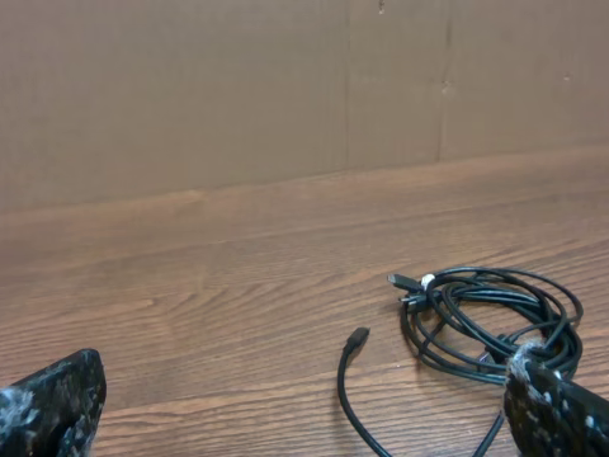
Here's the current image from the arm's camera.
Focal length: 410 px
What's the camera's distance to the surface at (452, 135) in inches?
25.1
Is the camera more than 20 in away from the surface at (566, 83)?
Yes
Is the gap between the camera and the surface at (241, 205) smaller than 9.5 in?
No
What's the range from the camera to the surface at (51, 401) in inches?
3.0
